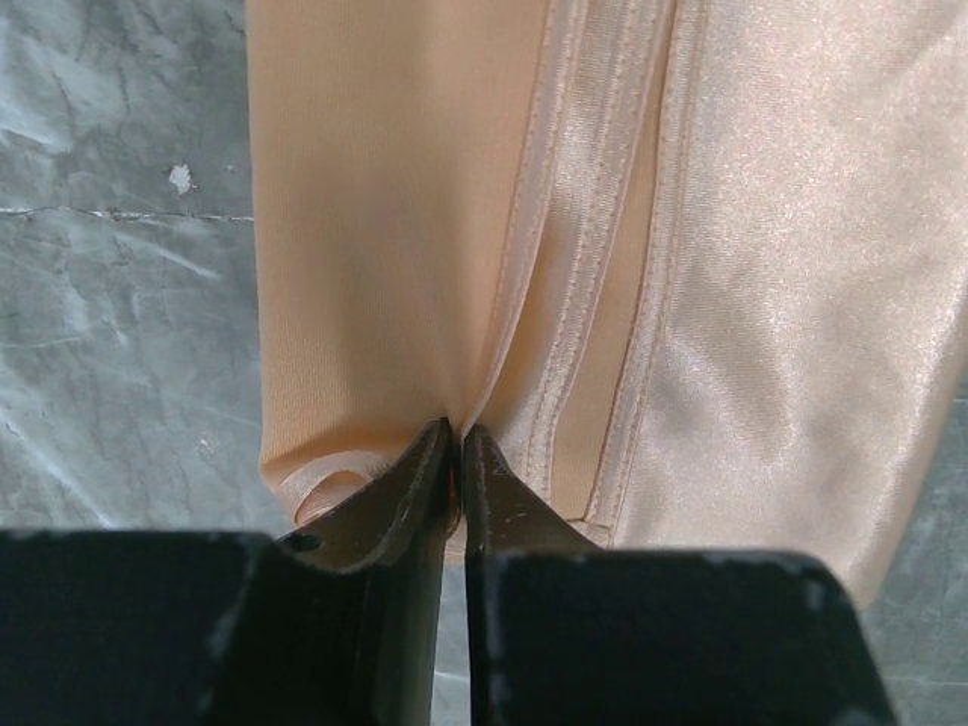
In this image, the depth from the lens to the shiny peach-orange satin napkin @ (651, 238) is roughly 13 cm.
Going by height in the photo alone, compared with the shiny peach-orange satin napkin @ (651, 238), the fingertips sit lower.
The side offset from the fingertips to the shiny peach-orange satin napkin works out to 4 cm to the right.
